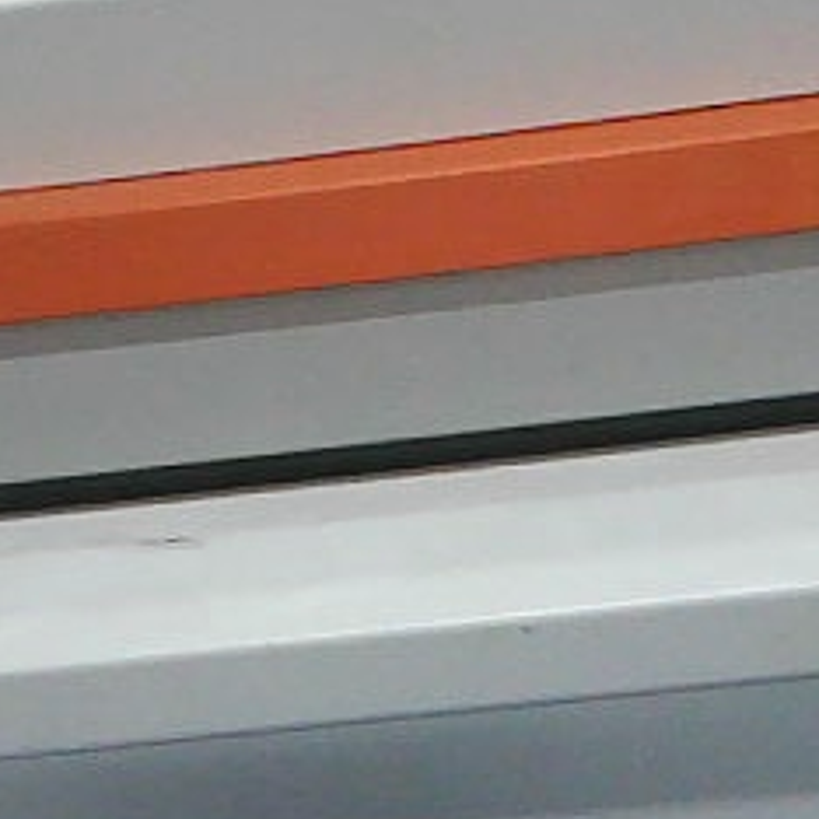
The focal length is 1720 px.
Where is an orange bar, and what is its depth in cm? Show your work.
Position in the image: (243, 222)
Edge pixels: (234, 167), (249, 296)
Apparent span = √((249 − 234)² + (296 − 167)²) = 130 px
Real span ≈ 2.7 cm
Depth = focal length × real span / apparent span = 1720 × 2.7 / 130 = 35.7 cm
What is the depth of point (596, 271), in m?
0.363
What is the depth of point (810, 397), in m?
0.387
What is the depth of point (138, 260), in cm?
34.9
